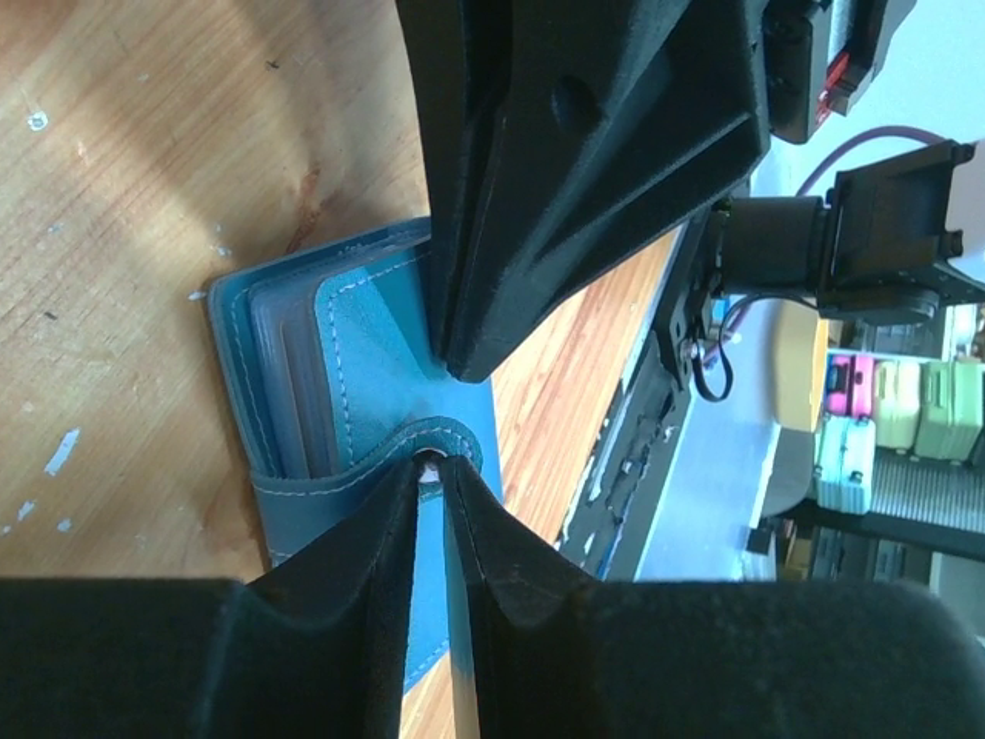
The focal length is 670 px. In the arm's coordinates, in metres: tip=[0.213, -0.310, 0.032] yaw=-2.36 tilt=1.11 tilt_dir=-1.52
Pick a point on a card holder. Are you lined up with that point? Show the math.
Card holder: pixel (348, 399)
Where the gripper would land if lowered vertically: (418, 458)
Error right in the image ≈ -0.020 m
Error up in the image ≈ 0.015 m
Image right, in the arm's axes = (cos(yaw), sin(yaw)) = (cos(-2.36), sin(-2.36)) = (-0.710, -0.704)
Image up, in the arm's axes = (-sin(yaw), cos(yaw)) = (0.704, -0.710)
Move = error right · image right + error up · image up = -0.020 · (-0.710, -0.704) + 0.015 · (0.704, -0.710) = (0.025, 0.003) m
New position = tip + move = (0.213, -0.310) + (0.025, 0.003) = (0.238, -0.307) m
Length of the move = √(0.025² + 0.003²) = 0.025 m
Lined up (within 0.02 m)? 0.025 ≥ 0.02, so no
